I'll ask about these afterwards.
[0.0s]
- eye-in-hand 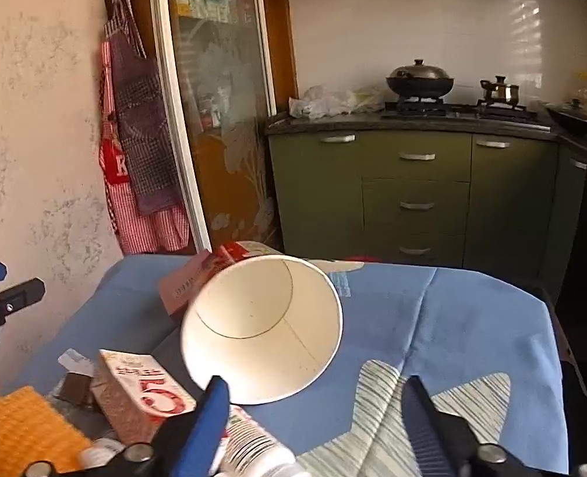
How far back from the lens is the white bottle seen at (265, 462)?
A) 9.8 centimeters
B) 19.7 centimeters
B
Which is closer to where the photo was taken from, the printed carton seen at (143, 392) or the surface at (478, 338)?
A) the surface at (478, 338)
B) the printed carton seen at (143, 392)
B
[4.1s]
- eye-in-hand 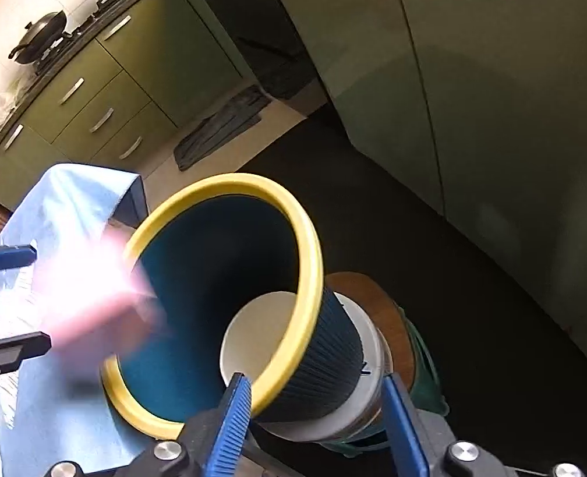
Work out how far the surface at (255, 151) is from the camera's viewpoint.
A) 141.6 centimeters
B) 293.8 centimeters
A
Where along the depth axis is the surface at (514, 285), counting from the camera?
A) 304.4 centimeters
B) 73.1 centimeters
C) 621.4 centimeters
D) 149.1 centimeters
B
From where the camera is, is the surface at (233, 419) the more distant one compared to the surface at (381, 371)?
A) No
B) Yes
A
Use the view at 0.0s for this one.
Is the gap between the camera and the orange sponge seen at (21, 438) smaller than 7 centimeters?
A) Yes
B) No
B
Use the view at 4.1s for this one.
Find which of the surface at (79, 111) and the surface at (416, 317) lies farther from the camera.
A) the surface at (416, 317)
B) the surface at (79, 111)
B
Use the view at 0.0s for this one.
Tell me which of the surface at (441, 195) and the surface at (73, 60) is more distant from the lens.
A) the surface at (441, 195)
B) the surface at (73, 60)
A
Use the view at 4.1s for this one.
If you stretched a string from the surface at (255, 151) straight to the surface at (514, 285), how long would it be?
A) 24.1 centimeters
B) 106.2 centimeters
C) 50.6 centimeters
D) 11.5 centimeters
B
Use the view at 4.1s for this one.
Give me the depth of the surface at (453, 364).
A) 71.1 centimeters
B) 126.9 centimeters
A
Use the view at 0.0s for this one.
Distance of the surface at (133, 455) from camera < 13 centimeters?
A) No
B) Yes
B
